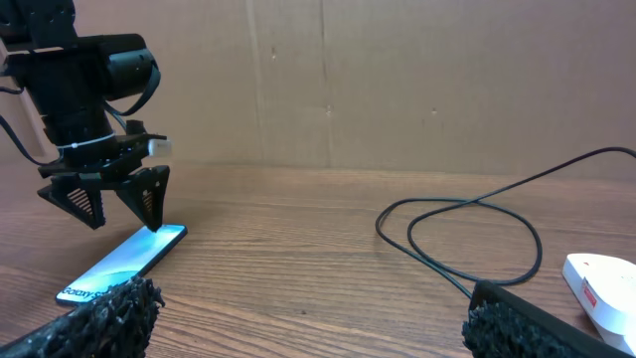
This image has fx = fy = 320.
**Question:** Right or left: which way to slide the gripper toward the white adapter near (610,289)?
**Answer:** right

**Question:** Lateral offset direction of the phone near (131,260) relative to the TCP: left or right?
**Answer:** left

